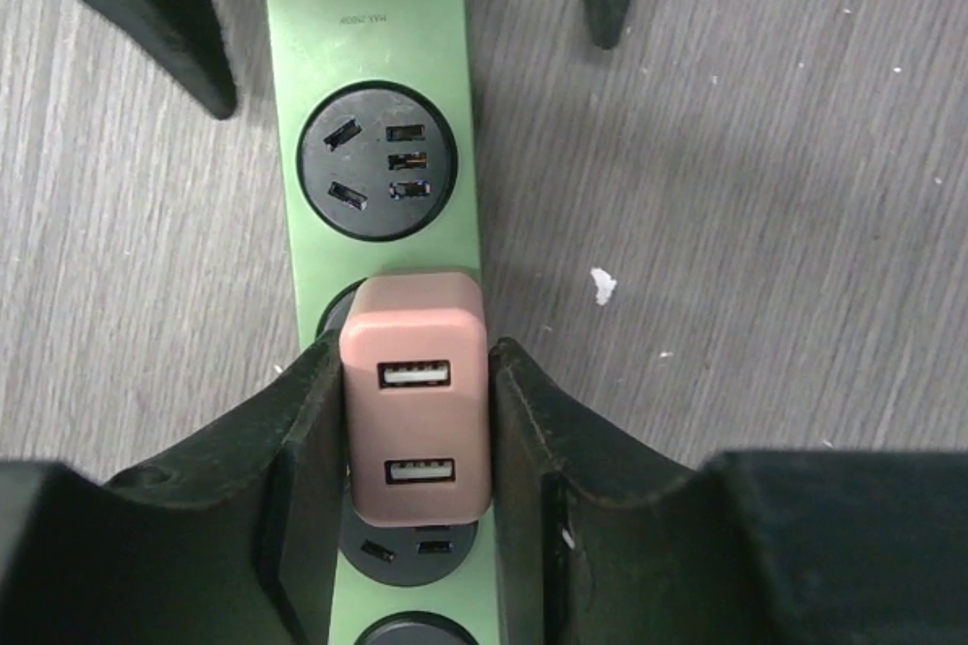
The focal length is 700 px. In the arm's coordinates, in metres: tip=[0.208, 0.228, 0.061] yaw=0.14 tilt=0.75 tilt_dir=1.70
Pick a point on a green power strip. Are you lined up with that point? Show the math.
Green power strip: at (365, 29)
Spot straight below the gripper: (416, 349)
Gap right in the picture ≈ -0.011 m
Gap up in the picture ≈ 0.069 m
Picture right, in the arm's axes = (cos(yaw), sin(yaw)) = (cos(0.14), sin(0.14)) = (0.990, 0.140)
Picture up, in the arm's axes = (-sin(yaw), cos(yaw)) = (-0.140, 0.990)
Move = gap right × picture right + gap up × picture up = -0.011 × (0.990, 0.140) + 0.069 × (-0.140, 0.990) = (-0.021, 0.067) m
New position = tip + move = (0.208, 0.228) + (-0.021, 0.067) = (0.187, 0.295) m
Distance to move = √((-0.021)² + 0.067²) = 0.070 m
Lined up (within 0.02 m)? 0.070 ≥ 0.02, so no
